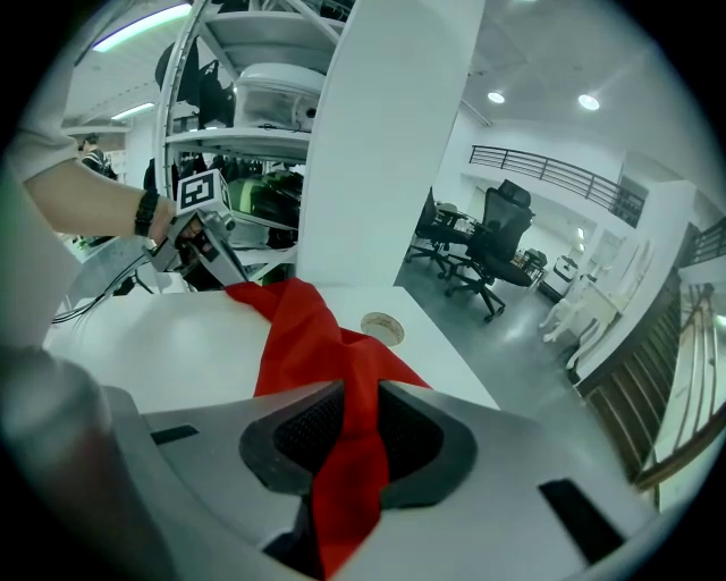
The camera is separated from point column 370, row 165 by 0.264 m.
From the lens, point column 501, row 364 is about 0.903 m away.
Between point column 477, row 169 and point column 250, row 389, the lens is nearest to point column 250, row 389.
In this photo, of point column 357, row 148 and point column 347, row 351, the more distant one is point column 357, row 148.
The camera is separated from point column 357, row 266 by 0.401 m.
